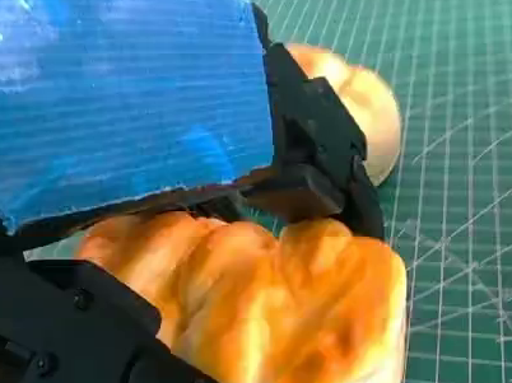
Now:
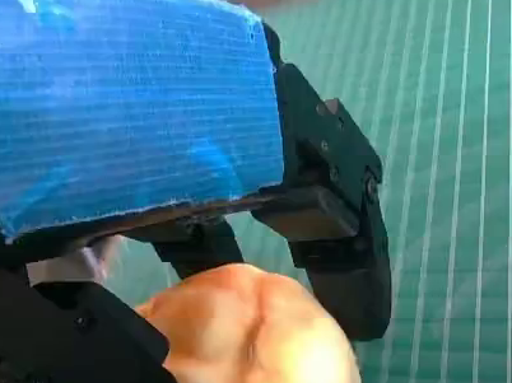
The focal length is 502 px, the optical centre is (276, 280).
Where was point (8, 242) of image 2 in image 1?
on the gripper
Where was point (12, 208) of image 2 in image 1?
on the gripper
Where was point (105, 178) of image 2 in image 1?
on the gripper
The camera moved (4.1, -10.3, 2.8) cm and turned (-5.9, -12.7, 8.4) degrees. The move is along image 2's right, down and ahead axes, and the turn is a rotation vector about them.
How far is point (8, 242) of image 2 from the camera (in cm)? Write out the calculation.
Match in image 1: it moves with the camera, so can't triangulate
Estimated depth ≈ 5.8 cm
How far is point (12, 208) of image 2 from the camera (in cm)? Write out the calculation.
Match in image 1: it moves with the camera, so can't triangulate
Estimated depth ≈ 5.6 cm
